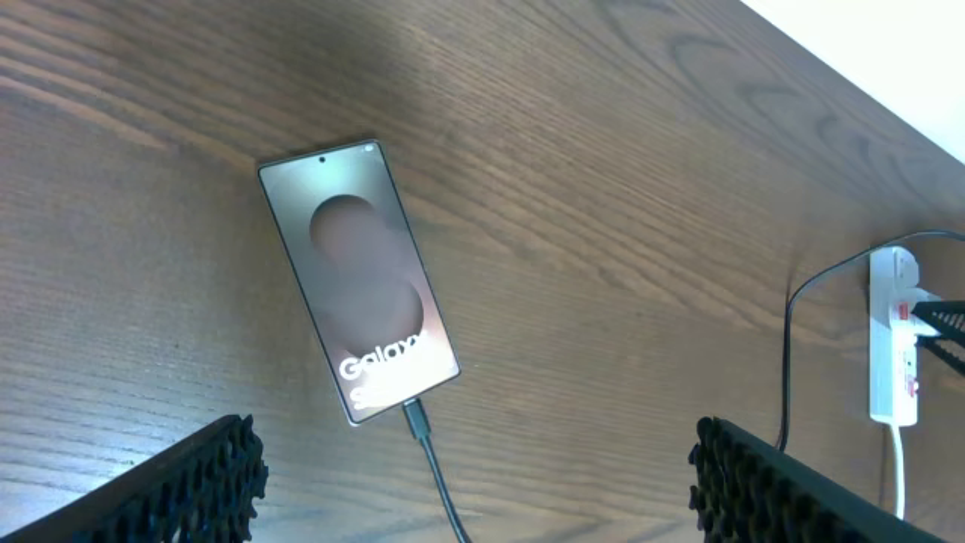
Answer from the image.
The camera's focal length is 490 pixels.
[request] Jaw opening for the phone? Use a full sentence.
[reply] Edge to edge, the phone spans 7.4 centimetres.
[request] The phone length? Use a full sentence.
[reply] From one end to the other, the phone is roughly 16.1 centimetres.
[request] distance camera the phone
Use a full sentence.
[reply] Along the camera's viewing axis, the phone is 29.7 centimetres out.
